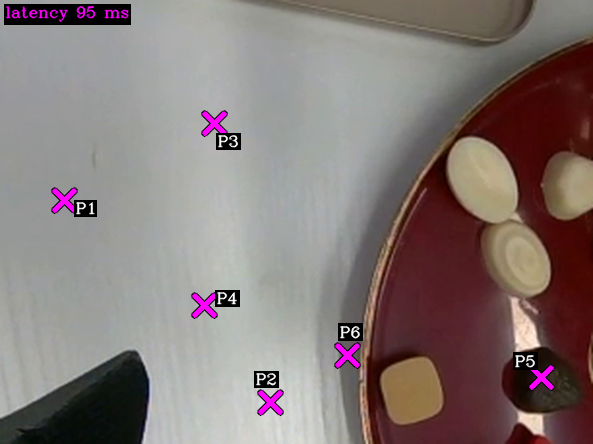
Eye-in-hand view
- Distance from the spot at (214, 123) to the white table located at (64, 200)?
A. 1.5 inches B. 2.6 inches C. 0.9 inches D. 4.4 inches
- B.
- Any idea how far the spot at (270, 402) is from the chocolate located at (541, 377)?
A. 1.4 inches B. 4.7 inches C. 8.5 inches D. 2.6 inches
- B.
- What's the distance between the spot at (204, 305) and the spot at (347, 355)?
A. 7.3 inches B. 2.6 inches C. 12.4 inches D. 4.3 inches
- B.
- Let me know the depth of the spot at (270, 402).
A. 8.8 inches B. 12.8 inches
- B.
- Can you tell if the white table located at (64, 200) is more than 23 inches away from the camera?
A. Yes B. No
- B.
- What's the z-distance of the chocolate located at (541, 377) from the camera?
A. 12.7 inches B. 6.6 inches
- A.
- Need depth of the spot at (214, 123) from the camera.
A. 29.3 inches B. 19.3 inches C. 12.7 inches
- C.
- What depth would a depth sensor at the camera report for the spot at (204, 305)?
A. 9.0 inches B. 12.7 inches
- B.
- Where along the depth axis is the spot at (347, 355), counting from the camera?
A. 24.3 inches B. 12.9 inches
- B.
